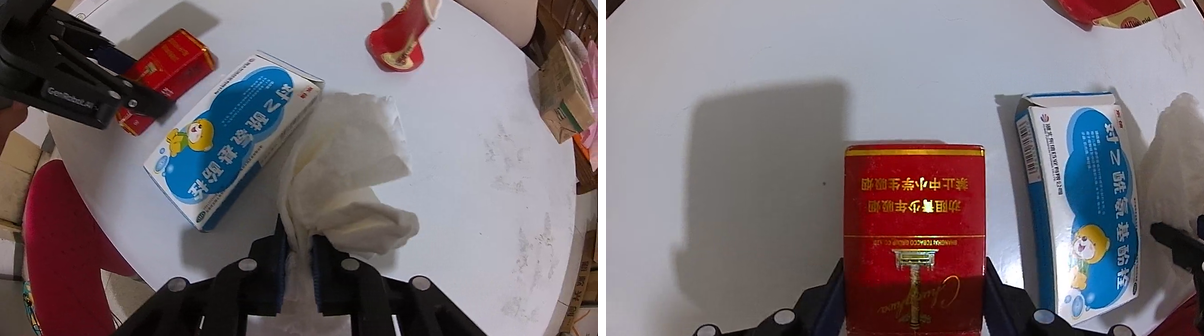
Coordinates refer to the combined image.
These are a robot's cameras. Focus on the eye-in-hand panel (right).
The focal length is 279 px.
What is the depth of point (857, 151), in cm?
10.3
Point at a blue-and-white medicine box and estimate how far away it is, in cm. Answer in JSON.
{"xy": [1079, 200], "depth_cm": 11.7}
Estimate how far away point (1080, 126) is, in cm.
11.9
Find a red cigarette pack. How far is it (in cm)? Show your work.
Position in the image: (914, 232)
Opposite edges: (843, 250), (985, 250)
Size in the image = 985 − 843 = 142 px
Actual size ≈ 5.4 cm
Distance from the camera = focal length × actual size / size in the image = 279 × 5.4 / 142 = 10.6 cm
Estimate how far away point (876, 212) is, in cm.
10.2
